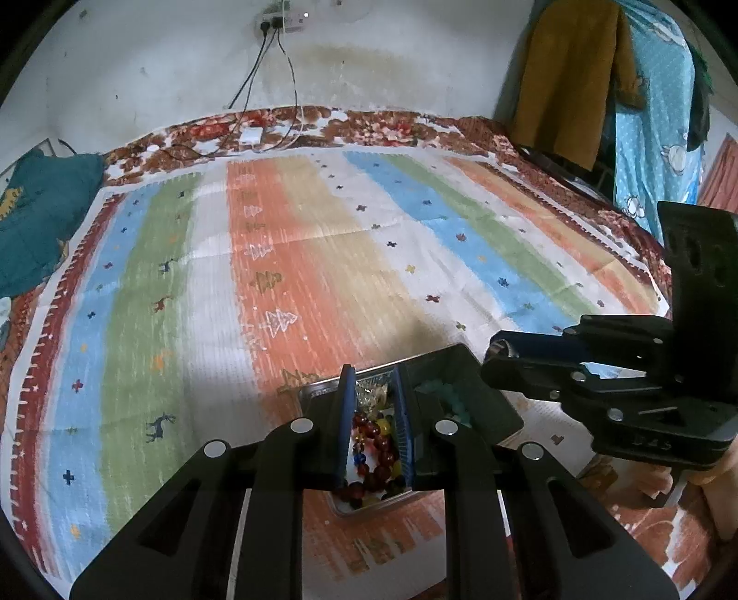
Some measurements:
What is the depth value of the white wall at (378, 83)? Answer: It's about 35 in away.
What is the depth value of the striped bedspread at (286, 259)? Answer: It's about 14 in away.
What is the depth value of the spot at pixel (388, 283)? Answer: It's about 14 in away.
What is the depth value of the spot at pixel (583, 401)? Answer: It's about 3 in away.
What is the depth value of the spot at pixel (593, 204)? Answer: It's about 32 in away.
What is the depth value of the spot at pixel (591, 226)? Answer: It's about 26 in away.
